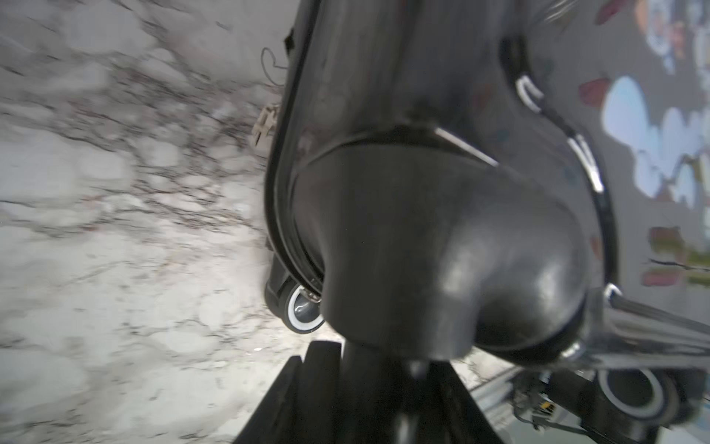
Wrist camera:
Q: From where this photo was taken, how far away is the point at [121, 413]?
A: 222 millimetres from the camera.
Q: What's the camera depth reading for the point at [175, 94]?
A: About 224 millimetres.
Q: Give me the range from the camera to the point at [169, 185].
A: Approximately 227 millimetres.
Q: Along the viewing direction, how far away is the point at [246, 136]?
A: The depth is 251 millimetres.
